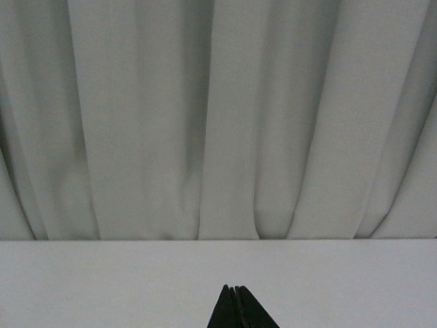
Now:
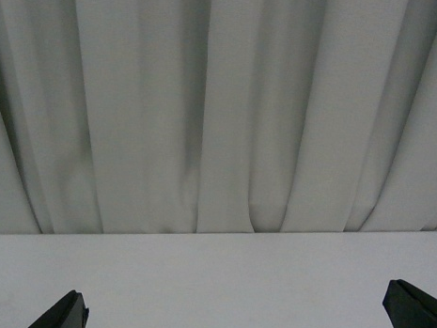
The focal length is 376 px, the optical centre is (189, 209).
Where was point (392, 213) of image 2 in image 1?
[406, 220]
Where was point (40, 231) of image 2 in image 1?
[34, 237]
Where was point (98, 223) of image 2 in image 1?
[94, 229]
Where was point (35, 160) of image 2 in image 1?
[26, 164]
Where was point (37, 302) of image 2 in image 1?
[28, 316]
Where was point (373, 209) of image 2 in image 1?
[386, 215]
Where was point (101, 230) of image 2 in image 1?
[98, 237]
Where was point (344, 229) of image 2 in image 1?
[354, 236]
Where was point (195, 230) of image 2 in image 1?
[196, 237]
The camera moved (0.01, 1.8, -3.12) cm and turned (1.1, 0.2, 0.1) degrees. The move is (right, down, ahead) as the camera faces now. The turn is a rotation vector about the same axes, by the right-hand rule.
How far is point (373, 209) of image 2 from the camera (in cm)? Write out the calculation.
Match in image 1: (386, 215)
Lens distortion: small
Without the rotation = (386, 215) rotated by (-1.1, -0.2, -0.1) degrees = (384, 222)
Shift in y = 222 − 209 = 13 px
Pixels from centre = 222 − 209 = 13 px
Depth = (focal length × move down − pixels from centre × move ahead) ÷ shift = (376 × 1.8 − 13 × (-3.12)) ÷ 13 = (676.8 − (-40.56)) ÷ 13 = 717.36 ÷ 13 = 55.2 cm
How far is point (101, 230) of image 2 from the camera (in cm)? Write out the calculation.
Match in image 1: (98, 237)
Lens distortion: small
Without the rotation = (98, 237) rotated by (-1.1, -0.2, -0.1) degrees = (97, 244)
Shift in y = 244 − 230 = 14 px
Pixels from centre = 244 − 209 = 35 px
Depth = (focal length × move down − pixels from centre × move ahead) ÷ shift = (376 × 1.8 − 35 × (-3.12)) ÷ 14 = (676.8 − (-109.2)) ÷ 14 = 786 ÷ 14 = 56.1 cm
